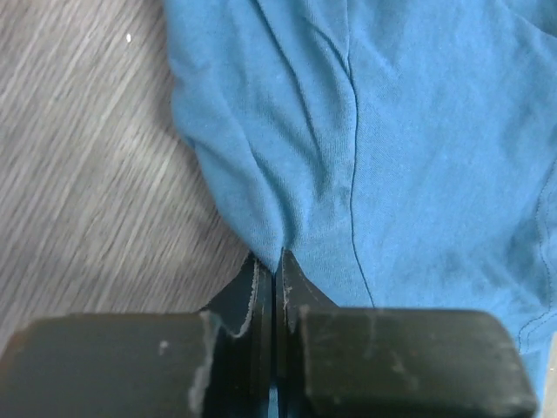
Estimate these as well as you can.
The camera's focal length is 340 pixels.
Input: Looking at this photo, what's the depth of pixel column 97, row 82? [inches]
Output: about 4.8 in
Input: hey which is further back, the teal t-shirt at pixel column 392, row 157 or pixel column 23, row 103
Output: the teal t-shirt at pixel column 392, row 157
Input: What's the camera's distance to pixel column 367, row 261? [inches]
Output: about 6.3 in
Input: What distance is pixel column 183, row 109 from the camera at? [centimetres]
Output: about 12.4 cm
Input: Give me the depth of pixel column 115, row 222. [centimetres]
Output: about 12.8 cm
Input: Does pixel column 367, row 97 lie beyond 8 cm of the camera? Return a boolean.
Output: true
